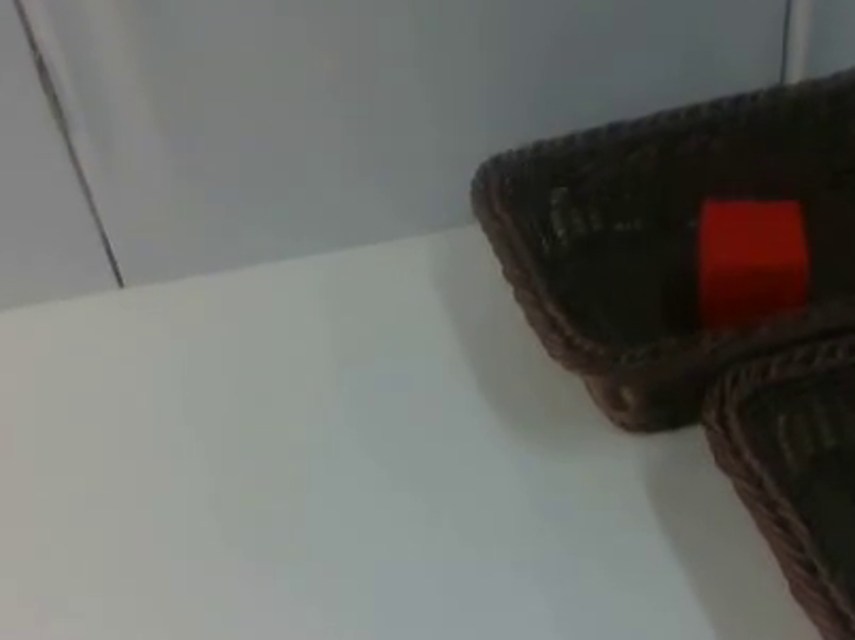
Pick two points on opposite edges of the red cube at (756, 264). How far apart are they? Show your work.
Physical span ~ 5.1 cm
Edge pixels: (700, 264), (809, 264)
Span in the image = 809 - 700 = 109 px
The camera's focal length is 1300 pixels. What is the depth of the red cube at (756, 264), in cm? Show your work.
Depth = focal length * physical span / span in the image = 1300 * 5.1 / 109 = 60.8 cm
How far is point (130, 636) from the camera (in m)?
0.577
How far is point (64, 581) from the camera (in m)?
0.602
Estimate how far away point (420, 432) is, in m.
0.656
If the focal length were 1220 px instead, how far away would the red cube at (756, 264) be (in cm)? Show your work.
Depth = focal length * physical span / span in the image = 1220 * 5.1 / 109 = 57.1 cm
